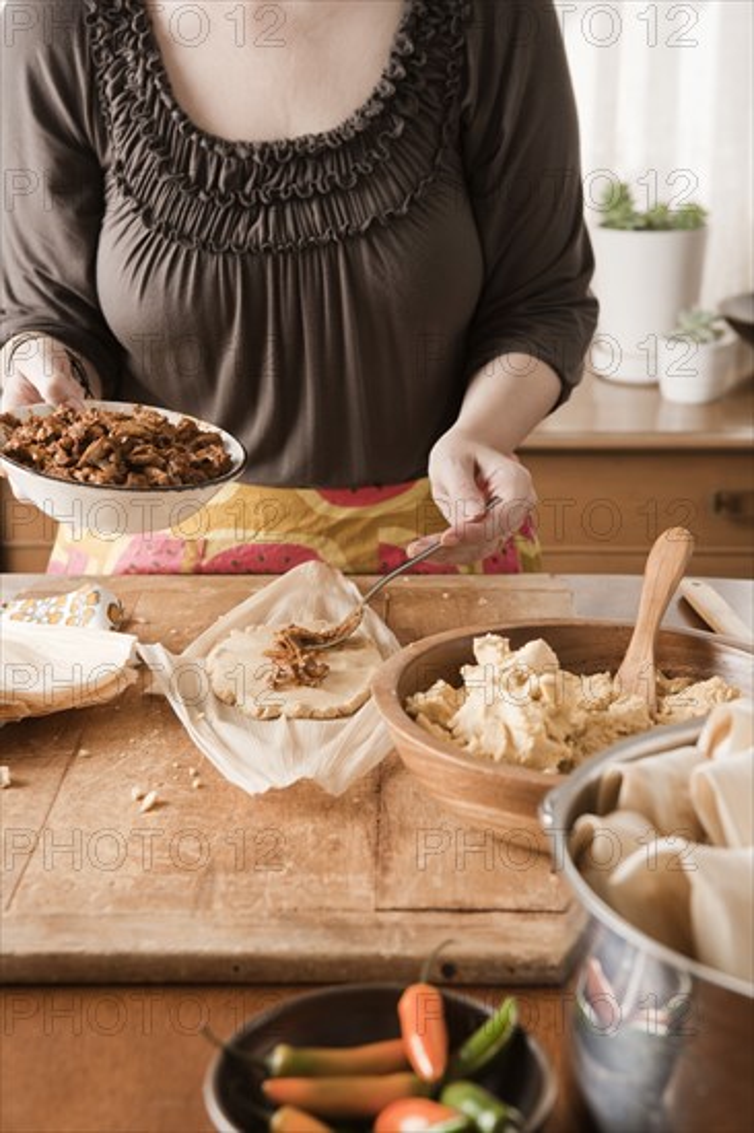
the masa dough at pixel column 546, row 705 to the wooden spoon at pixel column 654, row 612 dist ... 0.4 feet
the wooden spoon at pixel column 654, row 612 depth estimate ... 4.5 feet
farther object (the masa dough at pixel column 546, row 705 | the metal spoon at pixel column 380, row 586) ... the metal spoon
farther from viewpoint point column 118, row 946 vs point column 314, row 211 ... point column 314, row 211
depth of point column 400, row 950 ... 3.9 feet
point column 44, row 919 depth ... 4.0 feet
